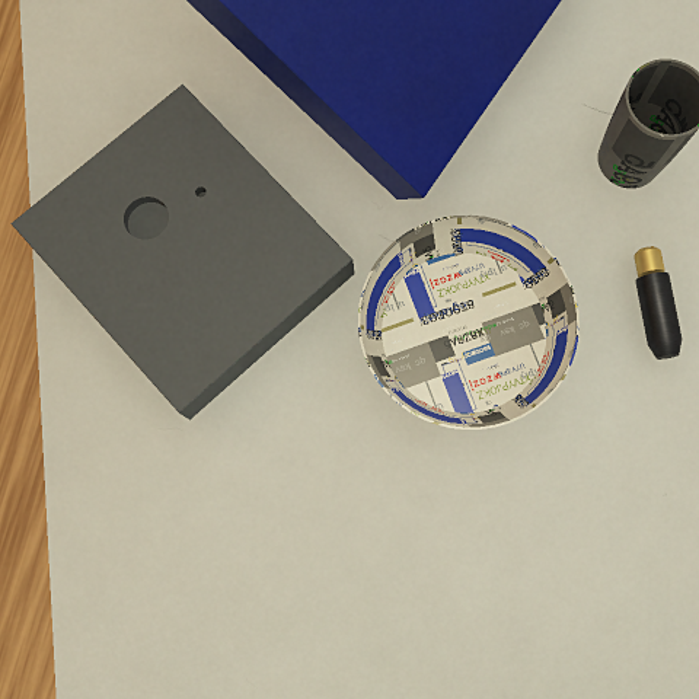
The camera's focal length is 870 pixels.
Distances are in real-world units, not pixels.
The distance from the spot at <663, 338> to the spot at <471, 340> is 3.5 inches.
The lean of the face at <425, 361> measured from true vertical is 90 deg.
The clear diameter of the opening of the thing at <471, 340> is 3.8 inches.
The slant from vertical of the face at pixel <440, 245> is 27 deg.
